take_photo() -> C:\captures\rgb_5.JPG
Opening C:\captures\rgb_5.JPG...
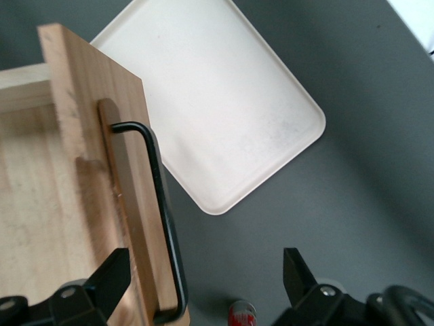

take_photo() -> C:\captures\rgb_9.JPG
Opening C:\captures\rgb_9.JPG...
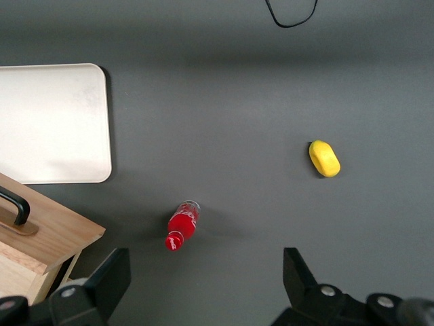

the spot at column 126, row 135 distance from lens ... 60 cm.
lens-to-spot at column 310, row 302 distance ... 9 cm.
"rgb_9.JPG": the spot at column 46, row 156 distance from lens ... 61 cm.
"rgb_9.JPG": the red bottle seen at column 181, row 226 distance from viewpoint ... 48 cm.
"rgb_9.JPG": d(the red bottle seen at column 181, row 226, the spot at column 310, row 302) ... 41 cm.
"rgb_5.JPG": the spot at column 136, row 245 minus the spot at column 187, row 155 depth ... -26 cm.
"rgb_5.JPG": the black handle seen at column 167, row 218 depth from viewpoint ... 21 cm.
